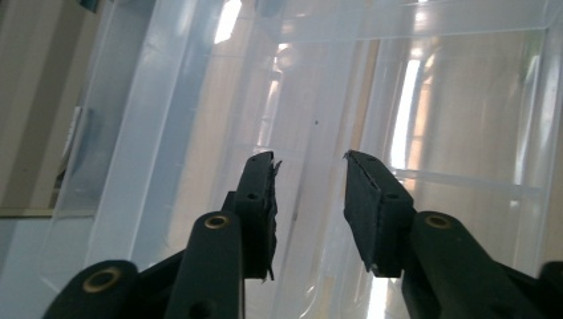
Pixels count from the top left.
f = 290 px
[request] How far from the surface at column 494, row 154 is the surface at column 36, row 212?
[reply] around 131.8 centimeters
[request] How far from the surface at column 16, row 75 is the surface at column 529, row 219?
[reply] around 131.3 centimeters
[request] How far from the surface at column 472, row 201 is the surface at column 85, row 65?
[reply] around 131.1 centimeters
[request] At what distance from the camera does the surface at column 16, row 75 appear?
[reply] around 93.4 centimeters
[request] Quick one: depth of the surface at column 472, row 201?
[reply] around 23.4 centimeters
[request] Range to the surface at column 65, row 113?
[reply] around 106.0 centimeters
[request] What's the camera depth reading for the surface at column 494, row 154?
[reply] around 23.2 centimeters
